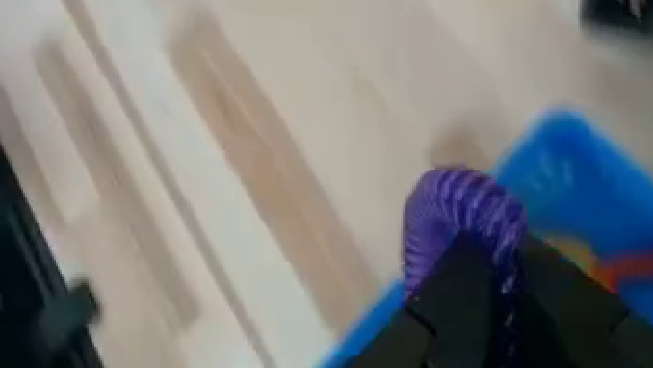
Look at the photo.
Compute the depth of point (465,199) in camera coordinates.
=> 103 mm
How far off is the small blue plastic tray at (628,243) from whoever took this picture?
=> 230 mm
How far into the scene is point (168,261), counting from the camera?
=> 366 mm
How far are point (465,199) and the small blue plastic tray at (628,243) from each other?
=> 160 mm
Which is farther away in this picture, point (363,103) or point (546,234)?
=> point (363,103)
I'm trying to figure out if point (555,2) or point (480,289) is closer to the camera. Which?
=> point (480,289)
